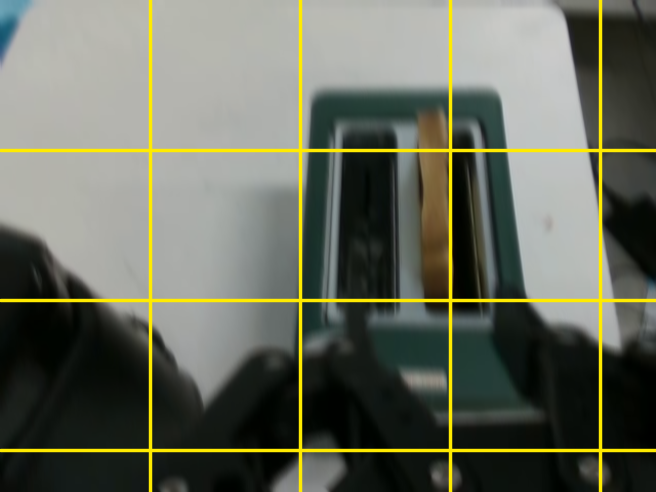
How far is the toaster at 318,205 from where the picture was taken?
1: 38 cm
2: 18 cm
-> 1
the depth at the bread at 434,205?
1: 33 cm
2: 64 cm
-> 1
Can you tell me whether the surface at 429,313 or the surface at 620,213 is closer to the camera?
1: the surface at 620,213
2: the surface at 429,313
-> 2
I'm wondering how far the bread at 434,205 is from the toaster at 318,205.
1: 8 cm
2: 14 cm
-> 1
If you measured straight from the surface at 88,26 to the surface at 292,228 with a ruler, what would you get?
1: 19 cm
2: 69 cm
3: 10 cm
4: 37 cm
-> 4
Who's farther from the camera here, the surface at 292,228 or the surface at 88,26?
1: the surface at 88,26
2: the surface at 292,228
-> 1
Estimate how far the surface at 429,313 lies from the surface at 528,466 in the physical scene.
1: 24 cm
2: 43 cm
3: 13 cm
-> 1
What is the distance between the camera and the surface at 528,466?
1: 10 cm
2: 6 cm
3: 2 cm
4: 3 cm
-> 1
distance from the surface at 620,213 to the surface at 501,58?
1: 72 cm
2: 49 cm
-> 1
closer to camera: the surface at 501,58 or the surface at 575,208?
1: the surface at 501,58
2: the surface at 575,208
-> 2
